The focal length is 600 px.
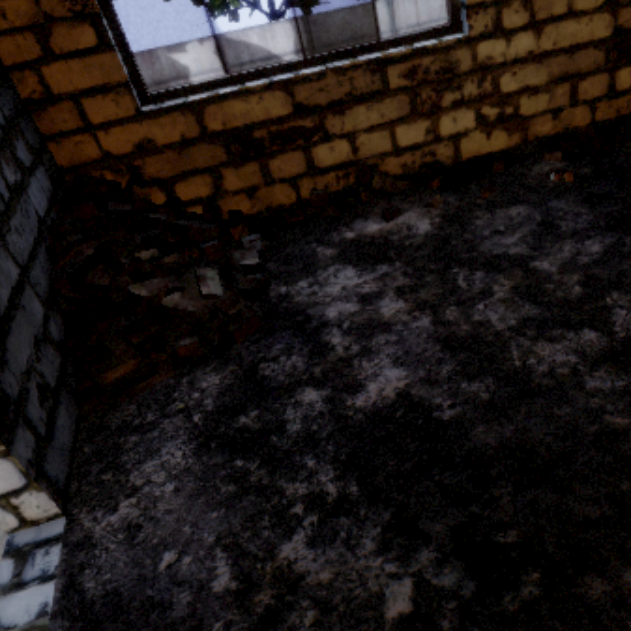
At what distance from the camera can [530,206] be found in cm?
511

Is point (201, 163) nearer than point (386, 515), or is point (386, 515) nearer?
point (386, 515)

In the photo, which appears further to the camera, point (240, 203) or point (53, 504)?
point (240, 203)

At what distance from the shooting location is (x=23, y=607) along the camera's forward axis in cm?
288

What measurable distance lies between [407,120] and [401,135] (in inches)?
5.5

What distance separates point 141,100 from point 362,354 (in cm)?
320

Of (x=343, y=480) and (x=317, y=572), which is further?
(x=343, y=480)

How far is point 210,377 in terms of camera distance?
411 centimetres

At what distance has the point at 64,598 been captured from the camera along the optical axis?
2.87 metres

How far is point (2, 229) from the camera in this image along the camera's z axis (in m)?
4.09

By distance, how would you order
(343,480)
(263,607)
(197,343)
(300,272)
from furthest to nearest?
(300,272), (197,343), (343,480), (263,607)

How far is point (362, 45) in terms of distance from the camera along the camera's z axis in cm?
579

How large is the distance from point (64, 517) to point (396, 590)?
1.90 meters

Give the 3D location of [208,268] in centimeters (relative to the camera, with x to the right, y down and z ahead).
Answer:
(-77, -31, 497)

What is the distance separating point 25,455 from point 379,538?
183 cm

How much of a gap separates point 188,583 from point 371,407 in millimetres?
1360

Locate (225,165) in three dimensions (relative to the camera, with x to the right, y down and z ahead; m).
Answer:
(-0.74, -1.28, 5.96)

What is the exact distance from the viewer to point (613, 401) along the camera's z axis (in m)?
3.00

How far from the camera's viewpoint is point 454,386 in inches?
135

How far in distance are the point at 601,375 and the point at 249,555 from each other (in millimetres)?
2139

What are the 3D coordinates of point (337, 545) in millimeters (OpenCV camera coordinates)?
(106, 1083, 2690)

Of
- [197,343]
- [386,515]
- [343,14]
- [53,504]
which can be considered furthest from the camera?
[343,14]

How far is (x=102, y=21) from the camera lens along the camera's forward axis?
534 cm
